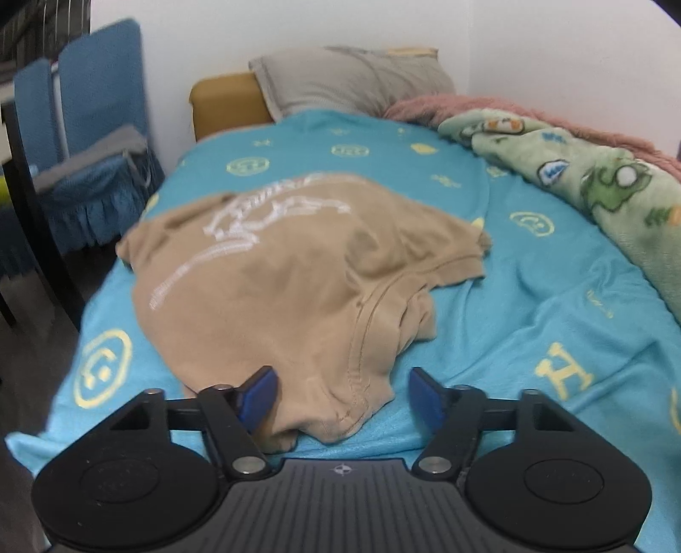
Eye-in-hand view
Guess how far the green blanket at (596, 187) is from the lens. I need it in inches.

15.8 inches

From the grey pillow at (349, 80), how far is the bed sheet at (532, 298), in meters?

0.874 meters

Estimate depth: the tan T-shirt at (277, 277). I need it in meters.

0.189 meters

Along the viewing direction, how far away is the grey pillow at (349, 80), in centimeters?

80.6 centimeters

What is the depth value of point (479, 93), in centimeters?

104.1 centimeters

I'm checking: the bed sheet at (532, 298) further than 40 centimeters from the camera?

No

